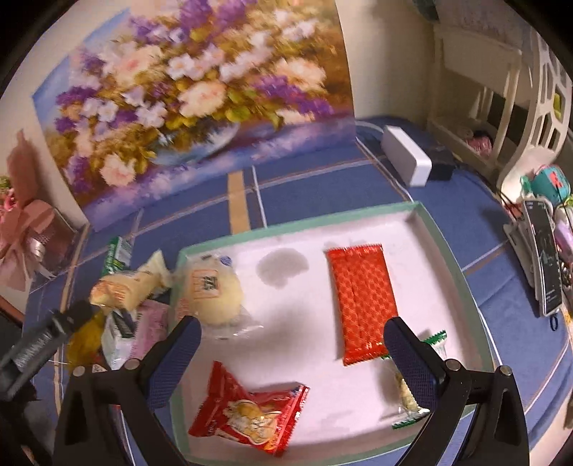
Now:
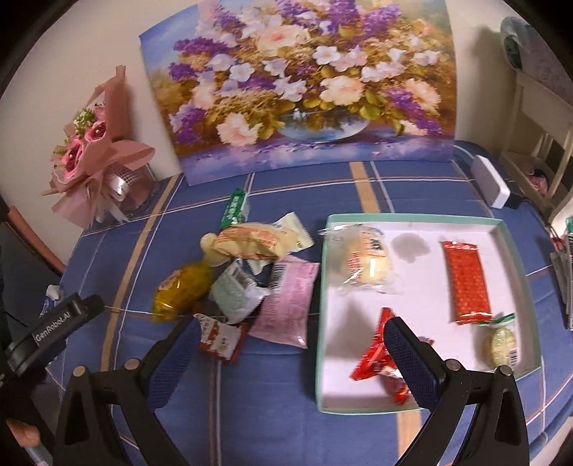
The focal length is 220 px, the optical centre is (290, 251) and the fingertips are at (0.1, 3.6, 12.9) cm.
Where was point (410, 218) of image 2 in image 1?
[280, 230]
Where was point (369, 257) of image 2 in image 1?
[198, 302]
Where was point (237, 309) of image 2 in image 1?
[115, 360]
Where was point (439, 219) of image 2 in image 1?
[322, 221]
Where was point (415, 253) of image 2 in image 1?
[288, 274]
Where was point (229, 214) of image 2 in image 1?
[107, 264]
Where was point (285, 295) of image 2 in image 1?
[140, 346]
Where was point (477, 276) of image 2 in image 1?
[381, 286]
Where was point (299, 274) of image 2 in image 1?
[150, 323]
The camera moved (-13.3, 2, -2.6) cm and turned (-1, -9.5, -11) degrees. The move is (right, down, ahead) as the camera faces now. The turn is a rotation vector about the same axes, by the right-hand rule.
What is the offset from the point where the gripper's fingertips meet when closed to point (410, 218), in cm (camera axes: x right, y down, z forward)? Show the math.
In image 1: (280, 230)
Lens distortion: too large to triangulate
Depth: about 26.2 cm
Right of the camera: about 16.3 cm
Down from the camera: about -4.5 cm
Offset = (right, down, depth) - fingertips = (16.3, -4.5, 26.2) - (0.1, 3.6, 12.9) = (16.2, -8.1, 13.3) cm
Is that point where the fingertips would close? no
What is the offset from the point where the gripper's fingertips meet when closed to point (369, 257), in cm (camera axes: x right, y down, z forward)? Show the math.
In image 1: (198, 302)
Lens distortion: too large to triangulate
Depth: about 20.8 cm
Right of the camera: about 7.9 cm
Down from the camera: about 0.6 cm
Offset = (right, down, depth) - fingertips = (7.9, 0.6, 20.8) - (0.1, 3.6, 12.9) = (7.8, -3.0, 7.9) cm
Is that point where the fingertips would close? no
